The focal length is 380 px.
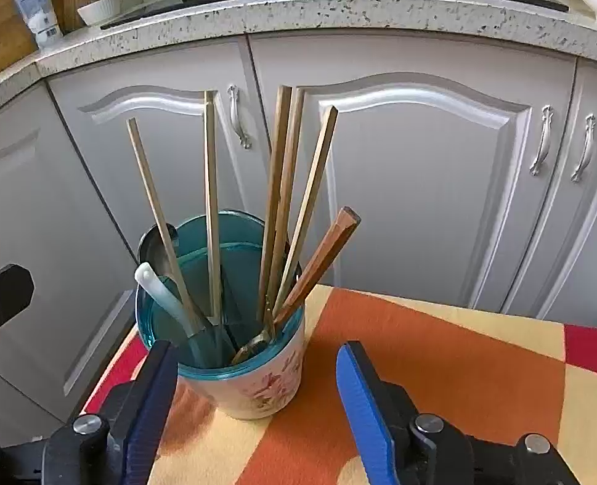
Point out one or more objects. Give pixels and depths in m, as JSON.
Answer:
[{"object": "cup", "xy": [254, 372], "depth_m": 0.221}]

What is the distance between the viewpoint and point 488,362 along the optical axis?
312 mm

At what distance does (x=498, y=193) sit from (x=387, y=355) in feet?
1.100

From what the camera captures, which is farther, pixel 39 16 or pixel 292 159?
pixel 39 16

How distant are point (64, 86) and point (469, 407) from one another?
0.794 m

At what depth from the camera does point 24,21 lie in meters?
0.655

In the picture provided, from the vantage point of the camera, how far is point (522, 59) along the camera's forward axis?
0.367 meters

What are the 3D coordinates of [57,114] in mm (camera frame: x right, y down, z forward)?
(-483, -270, 630)

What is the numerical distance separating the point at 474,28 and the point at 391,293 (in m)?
0.522

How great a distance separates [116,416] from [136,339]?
0.331 m

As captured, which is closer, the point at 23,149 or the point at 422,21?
the point at 422,21

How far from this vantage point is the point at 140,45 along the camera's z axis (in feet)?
1.541

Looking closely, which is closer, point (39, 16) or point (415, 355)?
point (415, 355)

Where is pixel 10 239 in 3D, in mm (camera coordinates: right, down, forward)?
(-541, -10, 567)

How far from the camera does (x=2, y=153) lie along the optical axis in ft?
1.702

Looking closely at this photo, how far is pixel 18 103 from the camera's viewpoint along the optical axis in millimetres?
527

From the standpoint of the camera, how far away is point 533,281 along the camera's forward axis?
0.605m

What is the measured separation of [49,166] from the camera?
0.639 meters
